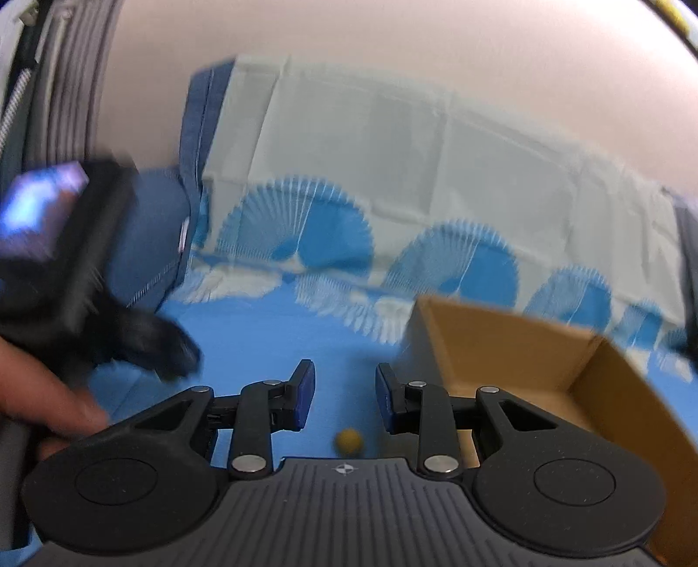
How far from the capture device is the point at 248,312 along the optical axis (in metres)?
0.453

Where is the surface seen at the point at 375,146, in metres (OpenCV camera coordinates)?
(0.053, -0.251, 0.519)

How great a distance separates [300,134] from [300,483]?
556 millimetres

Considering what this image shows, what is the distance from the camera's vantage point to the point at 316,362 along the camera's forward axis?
393 mm

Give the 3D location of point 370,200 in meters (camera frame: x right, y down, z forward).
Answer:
(0.043, -0.157, 0.539)

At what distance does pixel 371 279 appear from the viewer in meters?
0.569

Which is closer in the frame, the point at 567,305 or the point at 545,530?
the point at 545,530

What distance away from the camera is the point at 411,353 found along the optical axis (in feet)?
0.829

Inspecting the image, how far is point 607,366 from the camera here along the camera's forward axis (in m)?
0.309

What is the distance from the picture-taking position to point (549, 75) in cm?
56.5

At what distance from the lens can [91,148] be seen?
2.097ft

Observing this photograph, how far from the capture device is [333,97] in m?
0.499

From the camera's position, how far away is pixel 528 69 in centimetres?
56.7

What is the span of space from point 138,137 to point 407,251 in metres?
0.752

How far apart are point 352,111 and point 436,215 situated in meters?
0.236

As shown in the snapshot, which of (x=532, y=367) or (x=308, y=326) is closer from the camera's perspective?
(x=532, y=367)

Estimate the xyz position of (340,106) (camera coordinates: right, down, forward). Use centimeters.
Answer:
(-0.9, -32.5, 50.3)

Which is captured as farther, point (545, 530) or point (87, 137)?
point (87, 137)

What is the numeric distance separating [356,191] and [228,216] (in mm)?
224

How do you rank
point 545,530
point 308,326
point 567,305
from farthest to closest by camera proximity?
point 567,305 → point 308,326 → point 545,530

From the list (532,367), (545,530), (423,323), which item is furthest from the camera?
(532,367)

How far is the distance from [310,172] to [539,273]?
1.575ft

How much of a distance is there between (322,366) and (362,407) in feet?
0.246
